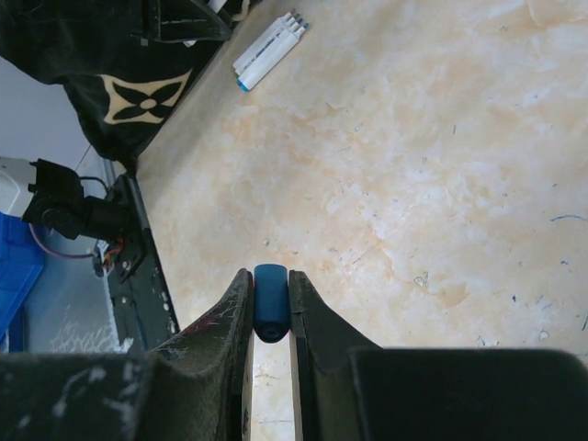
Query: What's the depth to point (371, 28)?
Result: 391 millimeters.
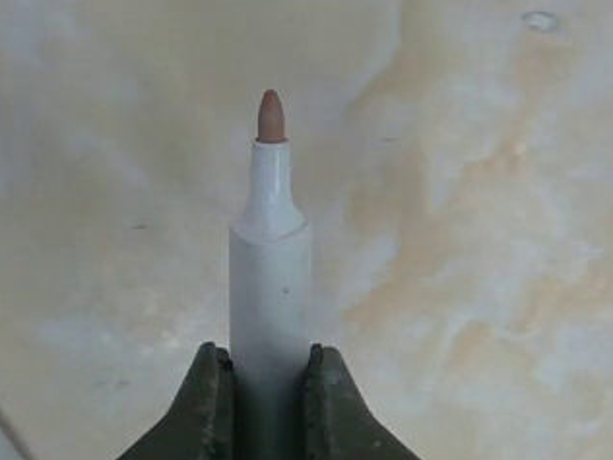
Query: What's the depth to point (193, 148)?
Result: 175 millimeters.
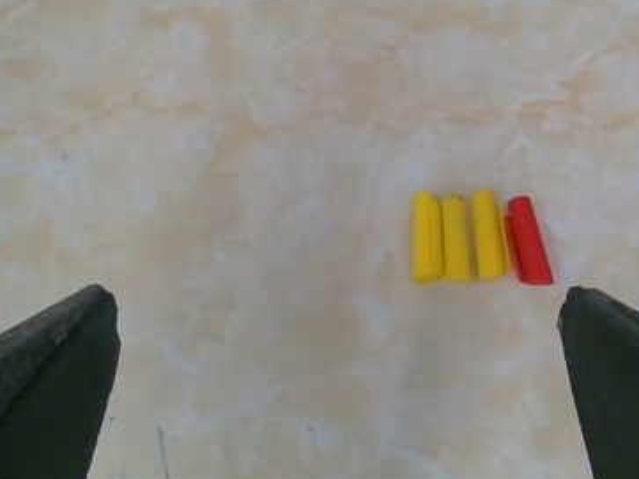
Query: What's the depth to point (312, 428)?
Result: 339 millimeters.
